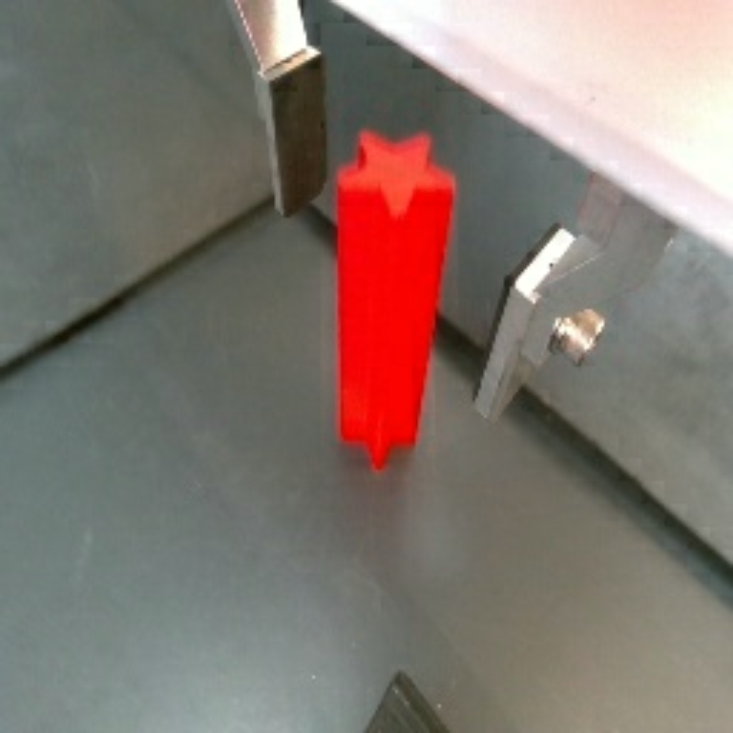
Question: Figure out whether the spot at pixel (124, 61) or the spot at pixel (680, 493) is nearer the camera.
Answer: The spot at pixel (680, 493)

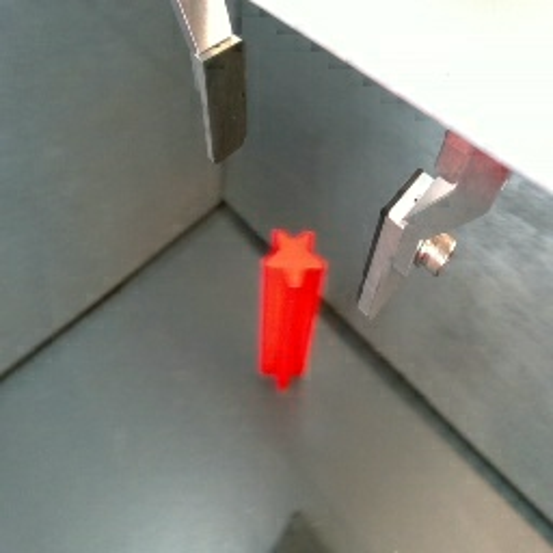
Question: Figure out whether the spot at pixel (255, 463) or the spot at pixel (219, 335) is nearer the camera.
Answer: The spot at pixel (255, 463)

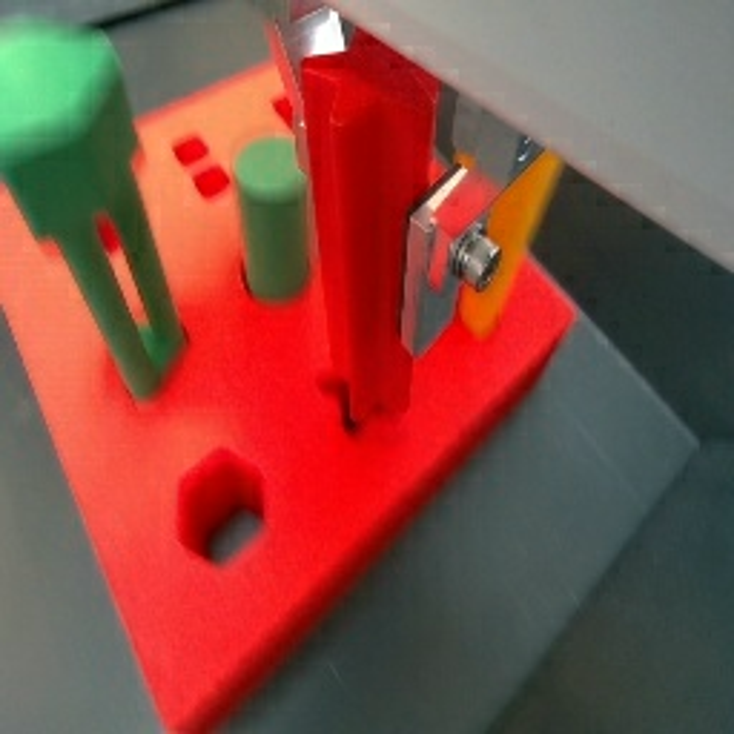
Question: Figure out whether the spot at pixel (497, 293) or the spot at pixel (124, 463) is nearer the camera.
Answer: The spot at pixel (124, 463)

